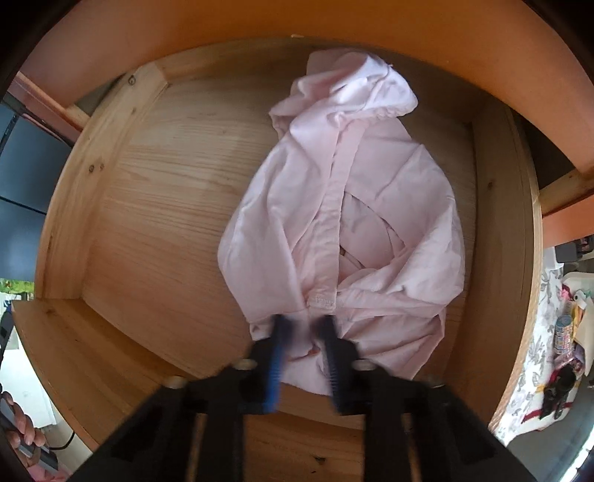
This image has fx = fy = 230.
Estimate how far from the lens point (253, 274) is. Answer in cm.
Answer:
Its depth is about 12.9 cm.
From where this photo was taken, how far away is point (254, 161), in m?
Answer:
It's 0.155 m away.
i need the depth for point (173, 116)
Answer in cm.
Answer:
Looks like 17.1 cm.
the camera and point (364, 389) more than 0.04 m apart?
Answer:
Yes.
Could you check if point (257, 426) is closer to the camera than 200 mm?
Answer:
Yes.
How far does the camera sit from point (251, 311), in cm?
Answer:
It's 13.0 cm away.
